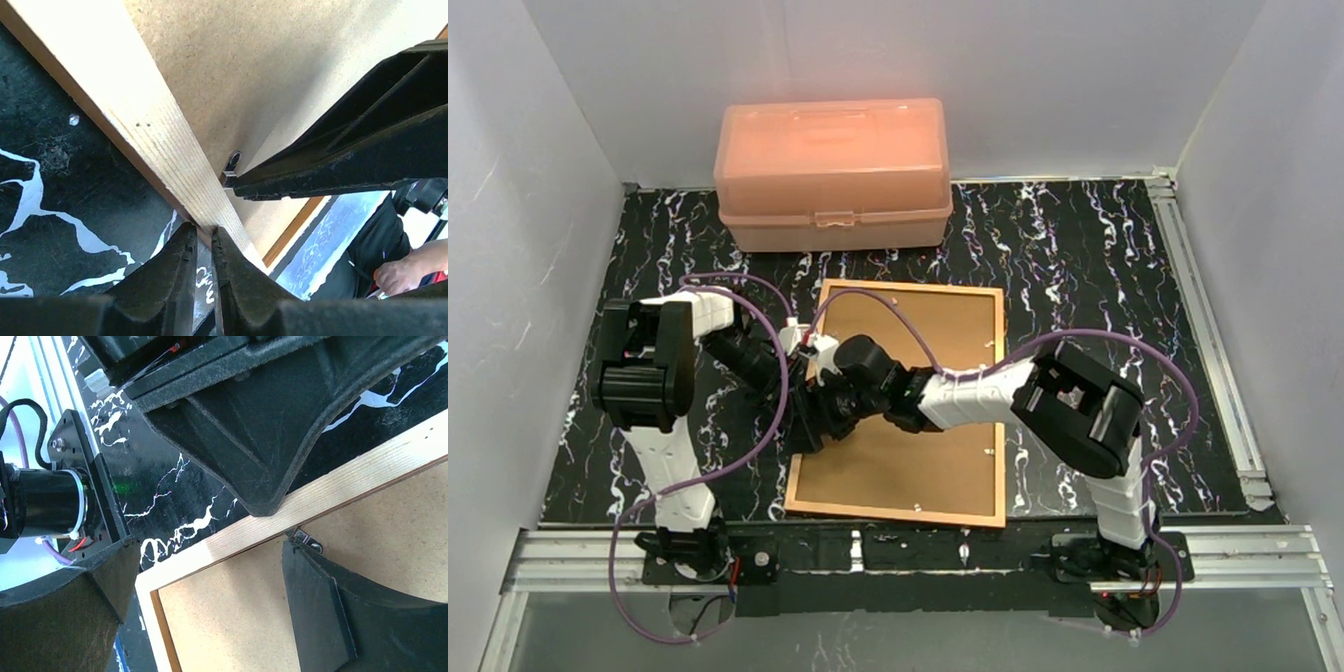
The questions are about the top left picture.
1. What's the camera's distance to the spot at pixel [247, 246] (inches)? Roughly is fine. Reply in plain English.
Looking through the camera, the spot at pixel [247, 246] is about 7 inches away.
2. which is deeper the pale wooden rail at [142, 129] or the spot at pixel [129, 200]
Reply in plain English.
Of the two, the pale wooden rail at [142, 129] and the spot at pixel [129, 200], the farther is the spot at pixel [129, 200].
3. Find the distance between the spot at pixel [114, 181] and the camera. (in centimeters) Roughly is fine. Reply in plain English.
The range from the camera to the spot at pixel [114, 181] is 12 centimeters.
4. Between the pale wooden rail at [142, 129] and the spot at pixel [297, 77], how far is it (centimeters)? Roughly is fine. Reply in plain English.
The Euclidean distance from the spot at pixel [297, 77] to the pale wooden rail at [142, 129] measures 9 centimeters.
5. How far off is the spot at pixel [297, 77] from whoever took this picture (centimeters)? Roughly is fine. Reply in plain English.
The range from the camera to the spot at pixel [297, 77] is 15 centimeters.
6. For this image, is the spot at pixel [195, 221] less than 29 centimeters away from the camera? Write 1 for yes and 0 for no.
1
